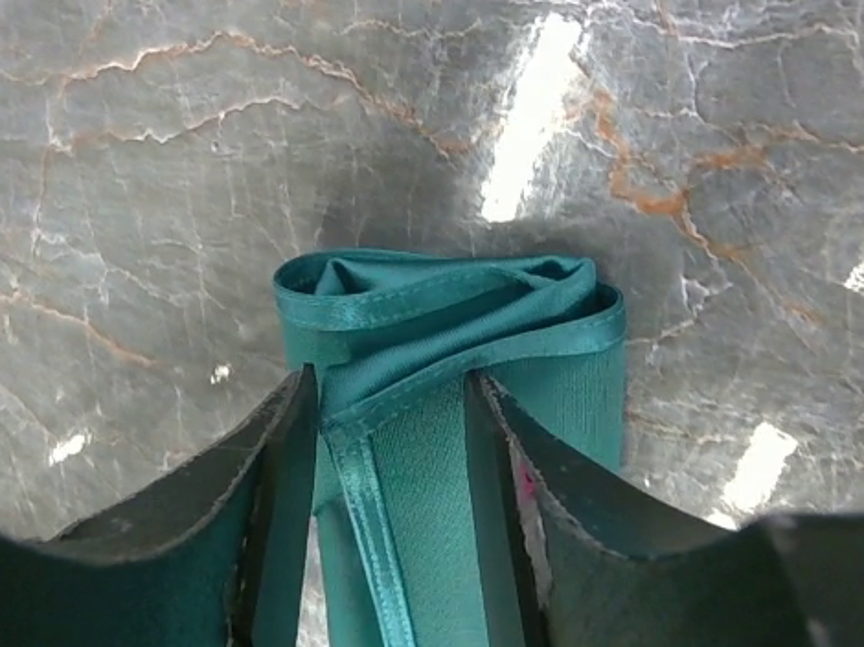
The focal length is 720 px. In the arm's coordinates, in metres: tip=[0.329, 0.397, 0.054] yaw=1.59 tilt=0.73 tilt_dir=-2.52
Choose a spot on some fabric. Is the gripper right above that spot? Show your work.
Fabric: pixel (392, 328)
Spot straight below the gripper: (426, 359)
Offset right in the image: about -0.011 m
Offset up in the image: about 0.005 m
Image right, in the arm's axes = (cos(yaw), sin(yaw)) = (cos(1.59), sin(1.59)) = (-0.019, 1.000)
Image up, in the arm's axes = (-sin(yaw), cos(yaw)) = (-1.000, -0.019)
Move = offset right * image right + offset up * image up = -0.011 * (-0.019, 1.000) + 0.005 * (-1.000, -0.019) = (-0.005, -0.011) m
New position = tip + move = (0.329, 0.397) + (-0.005, -0.011) = (0.324, 0.386) m
Length of the move = sqrt((-0.005)^2 + (-0.011)^2) = 0.012 m
Lined up (within 0.02 m)? 0.012 < 0.02, so yes
